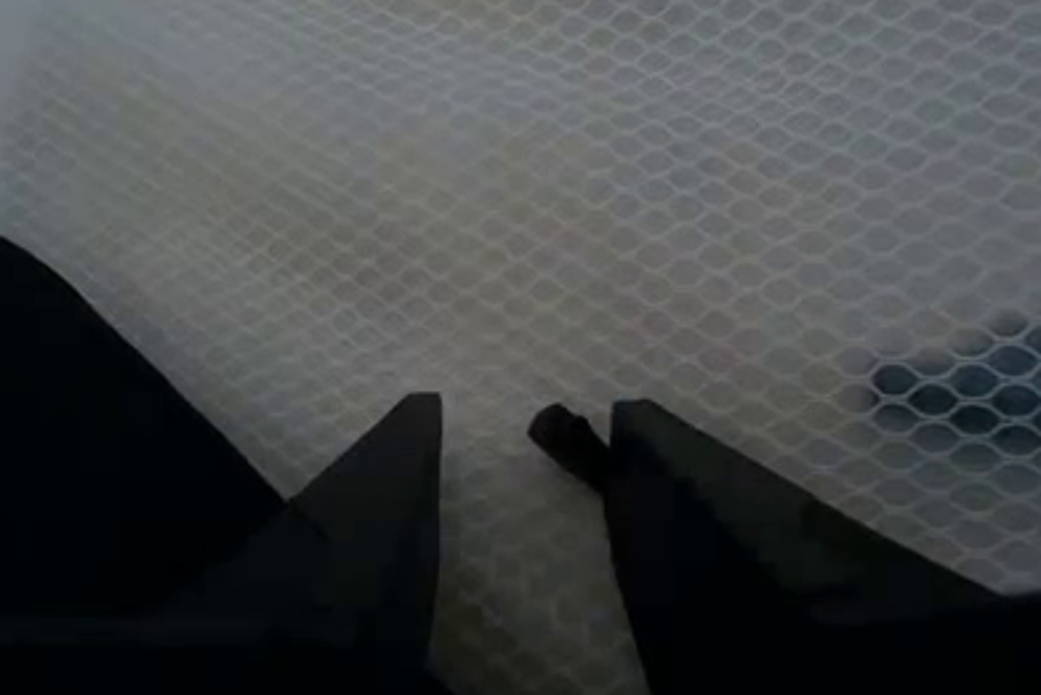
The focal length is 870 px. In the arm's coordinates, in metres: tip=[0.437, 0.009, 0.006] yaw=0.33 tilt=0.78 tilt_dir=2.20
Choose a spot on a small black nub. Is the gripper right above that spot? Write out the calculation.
Small black nub: at (565, 435)
Going straight down, the gripper lands at: (509, 437)
Offset right in the image ≈ 0.007 m
Offset up in the image ≈ 0.000 m
Image right, in the arm's axes = (cos(yaw), sin(yaw)) = (cos(0.33), sin(0.33)) = (0.946, 0.324)
Image up, in the arm's axes = (-sin(yaw), cos(yaw)) = (-0.324, 0.946)
Move = offset right × image right + offset up × image up = 0.007 × (0.946, 0.324) + 0.000 × (-0.324, 0.946) = (0.007, 0.002) m
Target = tip + move = (0.437, 0.009) + (0.007, 0.002) = (0.444, 0.011) m
Distance to move = √(0.007² + 0.002²) = 0.007 m
Lined up (within 0.02 m)? 0.007 < 0.02, so yes
